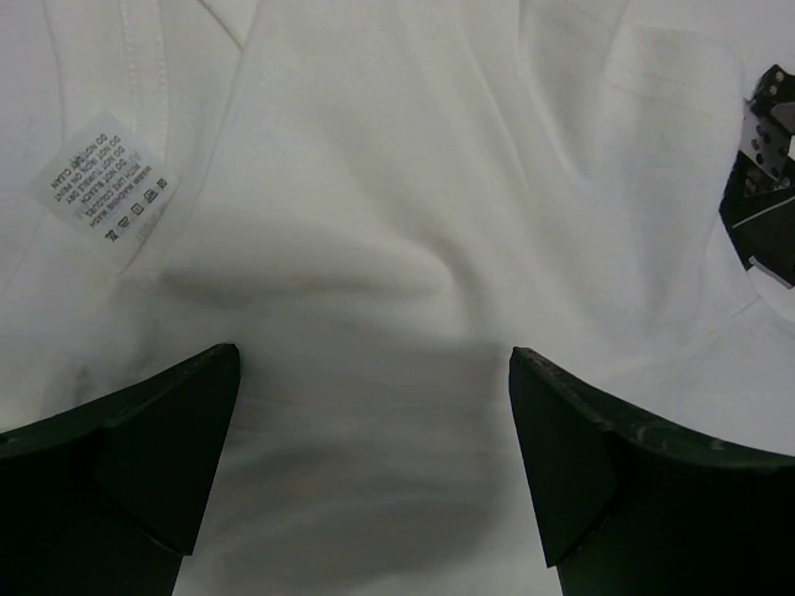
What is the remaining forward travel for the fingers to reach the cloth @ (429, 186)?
43 mm
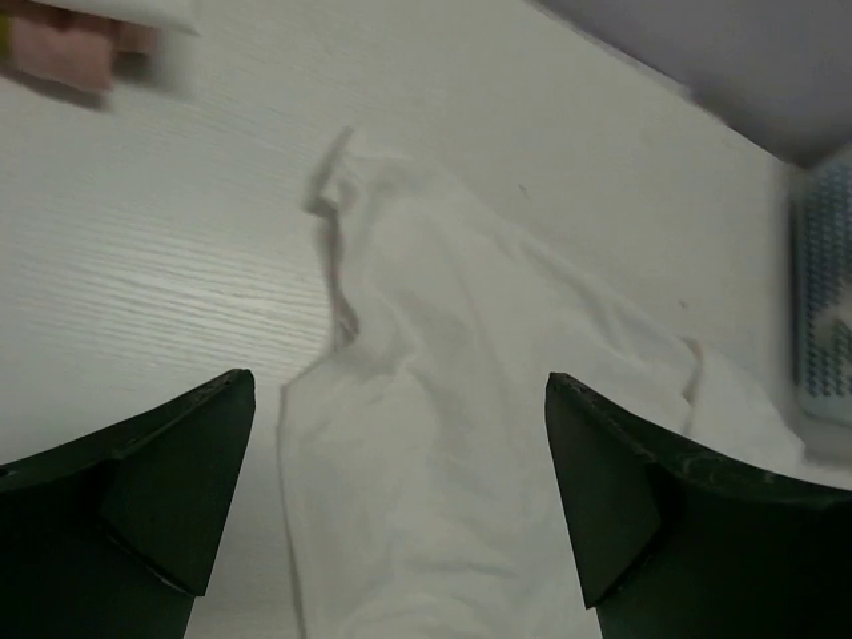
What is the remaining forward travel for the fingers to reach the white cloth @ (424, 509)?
36 mm
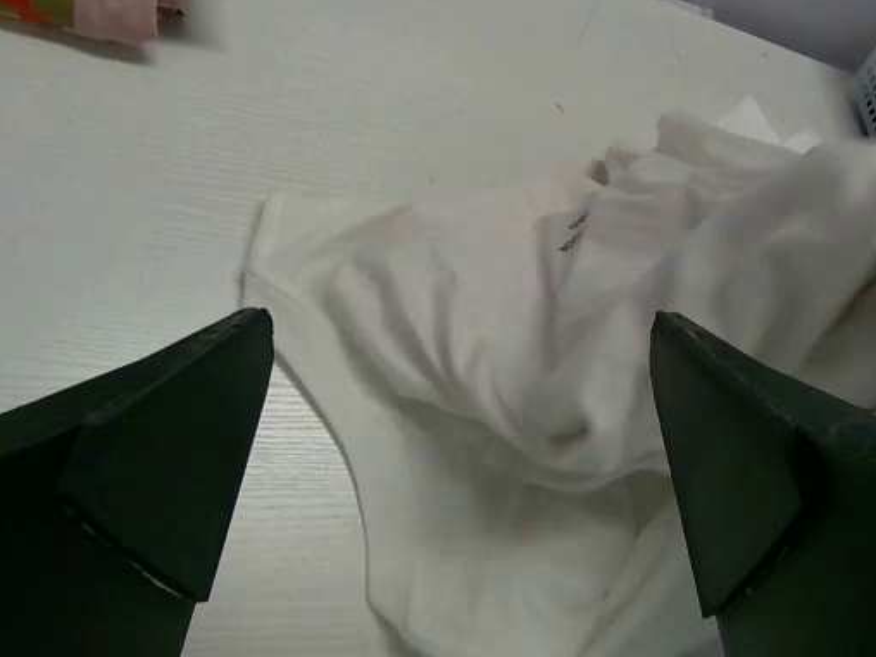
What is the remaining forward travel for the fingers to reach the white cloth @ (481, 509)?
36 mm
